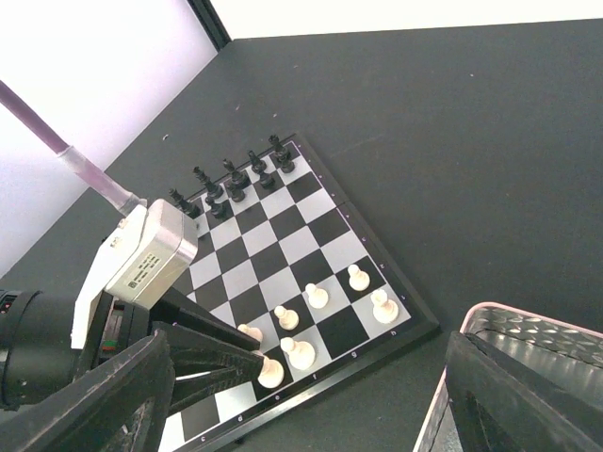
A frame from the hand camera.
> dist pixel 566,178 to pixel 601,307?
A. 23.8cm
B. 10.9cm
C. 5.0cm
B. 10.9cm
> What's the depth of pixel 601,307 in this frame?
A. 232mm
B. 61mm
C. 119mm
A. 232mm
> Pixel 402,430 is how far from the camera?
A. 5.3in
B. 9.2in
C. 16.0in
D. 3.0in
B. 9.2in
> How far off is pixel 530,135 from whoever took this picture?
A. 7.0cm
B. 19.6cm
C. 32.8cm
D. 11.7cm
C. 32.8cm
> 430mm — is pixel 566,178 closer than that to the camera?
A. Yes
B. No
A. Yes
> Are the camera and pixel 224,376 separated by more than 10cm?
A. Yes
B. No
A. Yes
